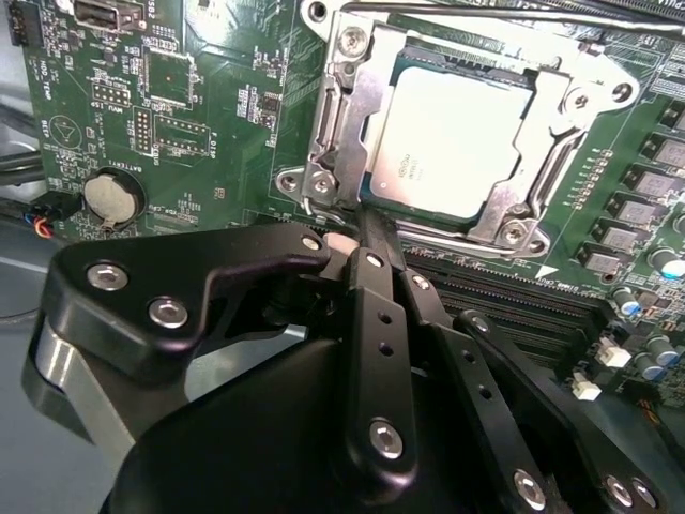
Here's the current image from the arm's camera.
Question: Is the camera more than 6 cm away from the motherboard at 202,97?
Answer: Yes

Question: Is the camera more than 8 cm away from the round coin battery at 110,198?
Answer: Yes

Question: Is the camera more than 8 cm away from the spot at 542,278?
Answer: Yes

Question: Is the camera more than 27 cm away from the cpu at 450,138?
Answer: No

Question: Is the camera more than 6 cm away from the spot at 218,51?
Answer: Yes

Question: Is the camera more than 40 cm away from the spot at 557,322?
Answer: No

